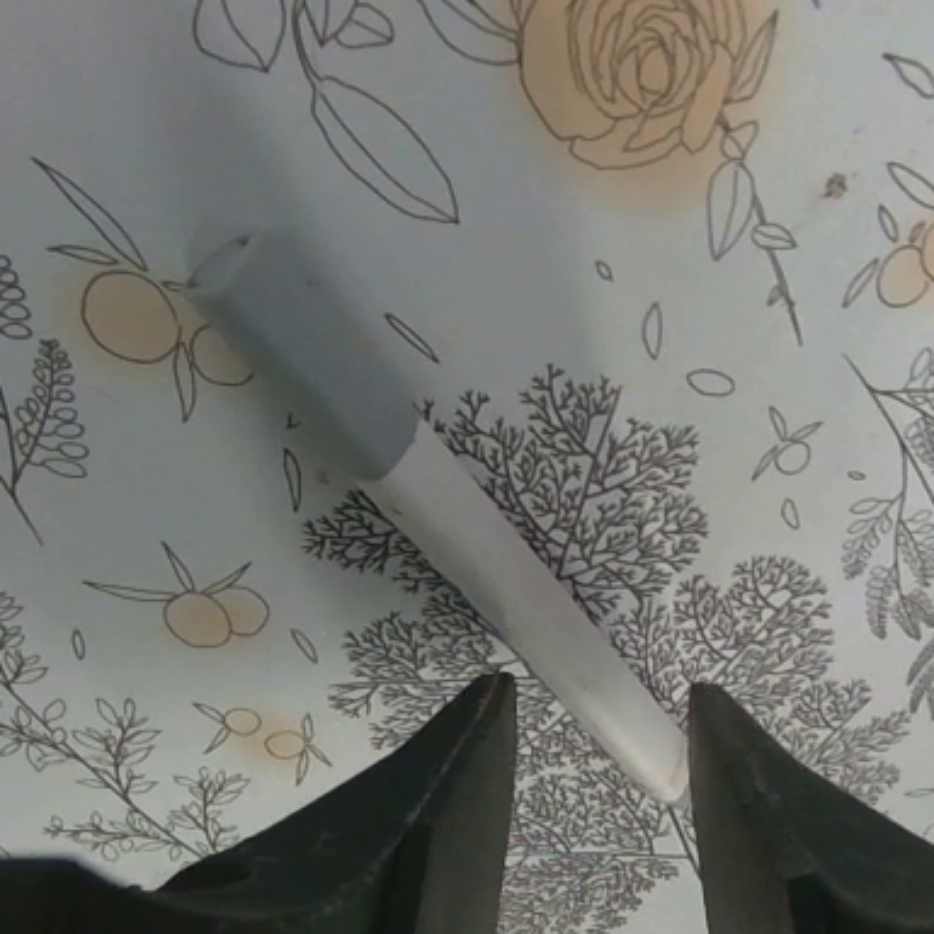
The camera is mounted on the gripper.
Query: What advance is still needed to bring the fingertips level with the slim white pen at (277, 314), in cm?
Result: around 1.5 cm
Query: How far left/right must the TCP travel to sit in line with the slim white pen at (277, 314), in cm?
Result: left 3.8 cm
